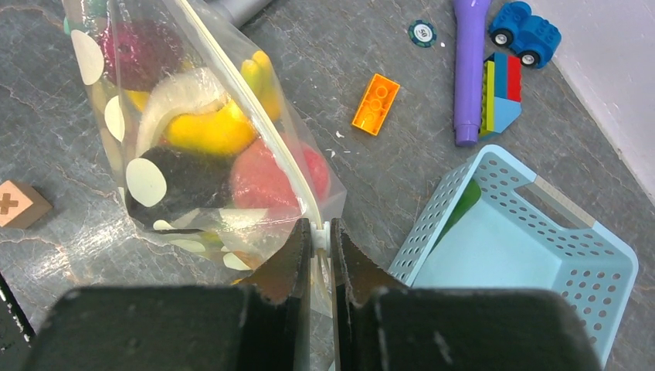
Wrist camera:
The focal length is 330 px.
Question: Distance of the point at column 40, row 64 from camera < 20 inches?
A. Yes
B. No
Answer: A

Question: Roughly how far is the point at column 282, row 194 from the point at column 259, row 233 in the actual scene?
A. 1 inch
B. 4 inches
C. 2 inches
Answer: A

Question: In this picture, how far from the camera is the point at column 282, row 194?
A. 8 inches
B. 4 inches
Answer: A

Question: In terms of depth, which comes first from the camera: the point at column 149, row 273 or the point at column 259, row 233?
A. the point at column 149, row 273
B. the point at column 259, row 233
Answer: B

Question: Depth to the point at column 367, row 99, please.
A. 11 inches
B. 15 inches
Answer: B

Question: Give an estimate of the distance between the point at column 128, row 271 and the point at column 497, row 171.
A. 26 inches
B. 15 inches
C. 43 inches
Answer: B

